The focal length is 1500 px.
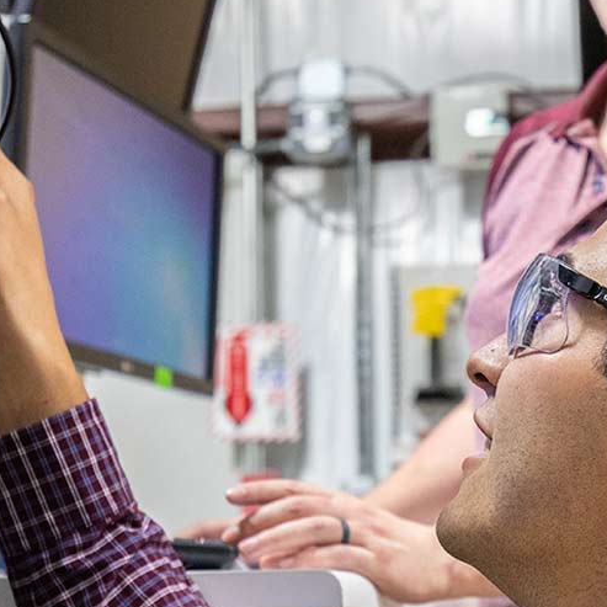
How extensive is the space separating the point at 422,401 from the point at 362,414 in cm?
15

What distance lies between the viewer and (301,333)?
3443 millimetres

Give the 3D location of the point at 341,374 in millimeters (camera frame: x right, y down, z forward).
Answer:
(87, 163, 3405)

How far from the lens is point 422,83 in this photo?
11.4 feet

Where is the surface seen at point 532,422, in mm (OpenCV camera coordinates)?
(140, 73, 912)

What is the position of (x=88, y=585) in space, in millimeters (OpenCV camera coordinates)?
(-161, 210, 1109)

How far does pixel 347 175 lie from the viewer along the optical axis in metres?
3.47

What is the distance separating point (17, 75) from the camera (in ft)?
4.87

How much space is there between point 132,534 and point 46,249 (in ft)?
1.99

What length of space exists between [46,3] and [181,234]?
0.36m

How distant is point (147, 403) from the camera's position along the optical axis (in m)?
3.39

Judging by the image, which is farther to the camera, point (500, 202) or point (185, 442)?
point (185, 442)

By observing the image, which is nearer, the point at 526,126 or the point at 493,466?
the point at 493,466

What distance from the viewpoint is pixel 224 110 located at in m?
3.47

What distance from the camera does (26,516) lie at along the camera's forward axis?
44.4 inches

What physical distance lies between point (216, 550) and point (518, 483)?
1.48ft

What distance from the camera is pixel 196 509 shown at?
132 inches

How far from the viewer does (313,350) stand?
135 inches

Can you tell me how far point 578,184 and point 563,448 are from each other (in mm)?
938

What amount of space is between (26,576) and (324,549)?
1.23 feet

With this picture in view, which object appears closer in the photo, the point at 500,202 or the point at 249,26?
the point at 500,202

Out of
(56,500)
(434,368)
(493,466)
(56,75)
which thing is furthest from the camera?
(434,368)

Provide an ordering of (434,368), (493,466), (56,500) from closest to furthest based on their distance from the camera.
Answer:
1. (493,466)
2. (56,500)
3. (434,368)
